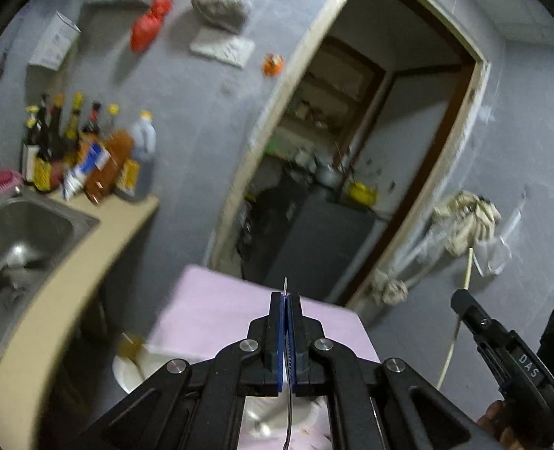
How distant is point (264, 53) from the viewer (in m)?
0.54

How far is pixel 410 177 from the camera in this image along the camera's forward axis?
1.16 meters

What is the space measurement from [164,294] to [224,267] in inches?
37.88

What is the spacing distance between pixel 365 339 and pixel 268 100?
0.70 meters

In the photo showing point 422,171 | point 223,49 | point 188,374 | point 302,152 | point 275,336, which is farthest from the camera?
point 302,152

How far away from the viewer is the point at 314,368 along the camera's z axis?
0.07 metres

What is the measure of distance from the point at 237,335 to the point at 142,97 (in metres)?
0.68

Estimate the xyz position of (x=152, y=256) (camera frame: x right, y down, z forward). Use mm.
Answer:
(-450, 107, 755)

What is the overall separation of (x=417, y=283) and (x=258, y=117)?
917 mm

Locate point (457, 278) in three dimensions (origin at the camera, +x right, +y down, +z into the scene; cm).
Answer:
(70.1, 19.9, 68.9)

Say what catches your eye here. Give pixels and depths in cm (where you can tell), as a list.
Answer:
- doorway [363,146]: 177.6 cm
- white bowl [136,373]
- steel sink [30,233]
- pink table [212,316]: 38.1 cm
- metal fork [287,435]

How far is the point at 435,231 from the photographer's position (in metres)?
0.76

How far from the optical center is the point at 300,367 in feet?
0.23

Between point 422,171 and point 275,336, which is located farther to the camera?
point 422,171

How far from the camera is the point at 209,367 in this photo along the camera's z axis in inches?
2.68

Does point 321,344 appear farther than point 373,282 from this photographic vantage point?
No

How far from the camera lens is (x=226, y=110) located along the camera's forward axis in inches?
23.65

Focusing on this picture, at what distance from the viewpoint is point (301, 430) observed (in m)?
0.24
